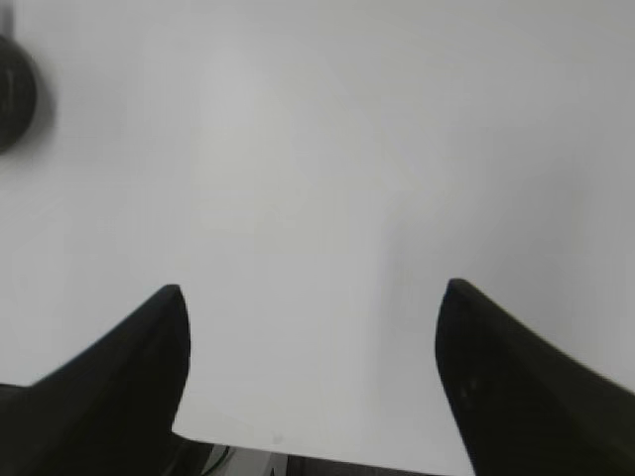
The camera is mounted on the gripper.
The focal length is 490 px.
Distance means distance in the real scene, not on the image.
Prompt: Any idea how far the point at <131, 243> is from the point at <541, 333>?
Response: about 30 cm

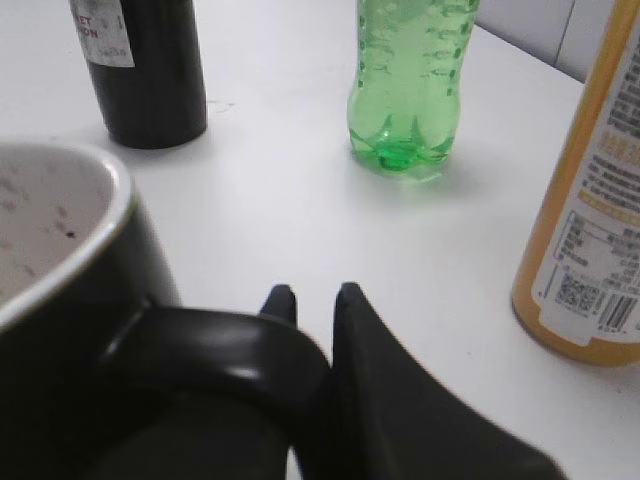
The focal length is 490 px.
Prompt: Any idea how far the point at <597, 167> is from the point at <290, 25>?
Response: about 40 cm

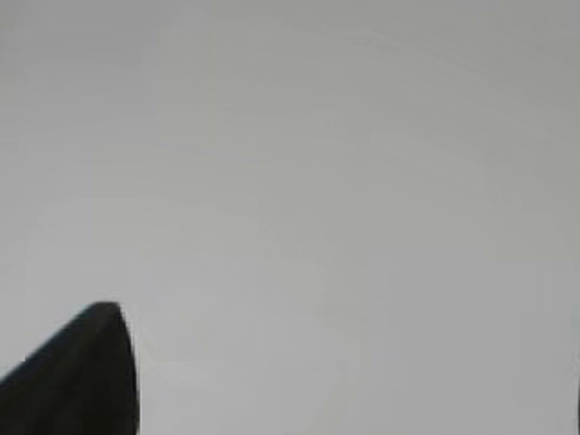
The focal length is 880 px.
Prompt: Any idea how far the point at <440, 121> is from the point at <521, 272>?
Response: about 7 cm

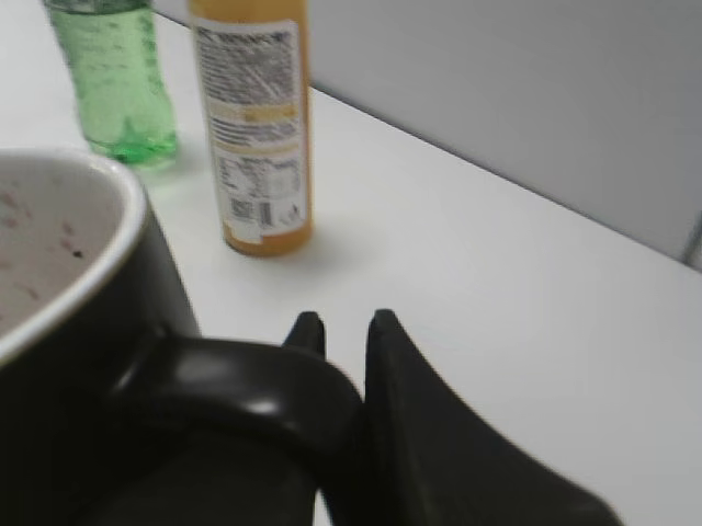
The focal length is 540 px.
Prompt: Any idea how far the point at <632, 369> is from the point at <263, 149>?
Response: about 19 cm

